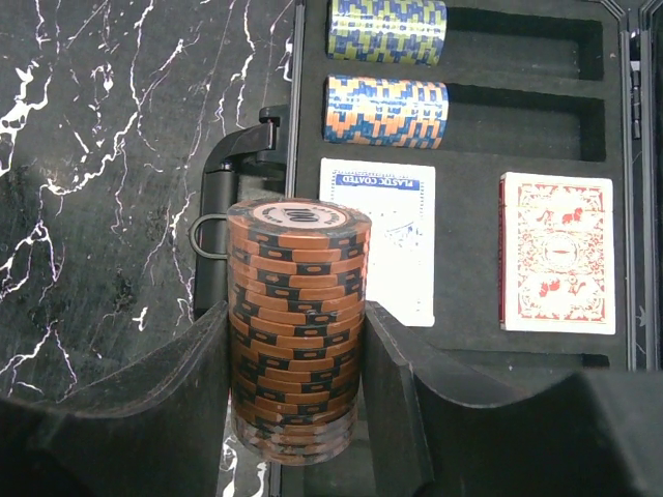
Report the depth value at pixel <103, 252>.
Approximately 29.0 centimeters
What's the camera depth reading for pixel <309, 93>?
Approximately 26.2 centimeters
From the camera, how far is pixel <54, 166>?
Approximately 29.2 centimeters
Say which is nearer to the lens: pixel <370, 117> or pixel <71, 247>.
Pixel <370, 117>
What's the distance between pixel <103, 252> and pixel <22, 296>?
Approximately 6.0 centimeters
